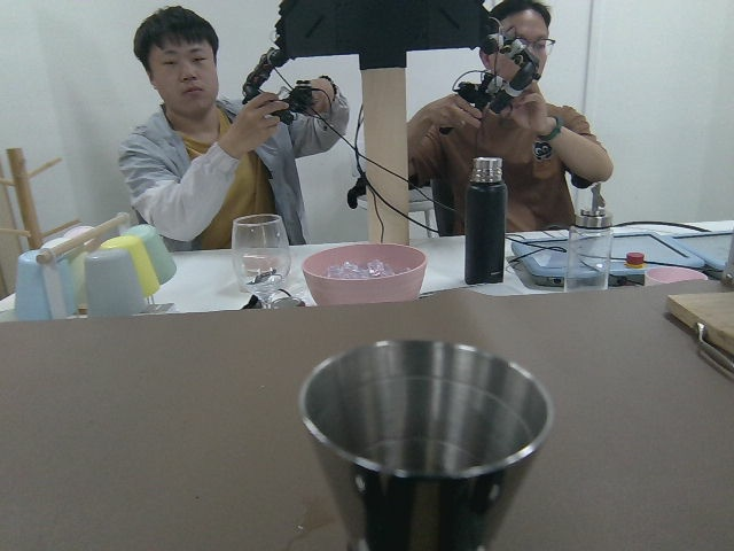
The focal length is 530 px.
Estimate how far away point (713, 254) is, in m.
0.98
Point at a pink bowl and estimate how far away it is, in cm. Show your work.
Position in the image: (396, 287)
Edge pixels: (304, 276), (425, 270)
Size in the image = √((425 - 304)² + (276 - 270)²) = 121 px
Real size ≈ 17.7 cm
Depth = focal length × real size / size in the image = 530 × 17.7 / 121 = 77.5 cm
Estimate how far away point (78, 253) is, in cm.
75.9
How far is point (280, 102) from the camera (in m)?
1.10
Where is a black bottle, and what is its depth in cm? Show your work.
Position in the image: (483, 223)
Edge pixels: (465, 220), (505, 221)
Size in the image = √((505 - 465)² + (221 - 220)²) = 40 px
Real size ≈ 6.9 cm
Depth = focal length × real size / size in the image = 530 × 6.9 / 40 = 91.4 cm
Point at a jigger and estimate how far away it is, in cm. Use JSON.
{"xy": [429, 429], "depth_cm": 24.5}
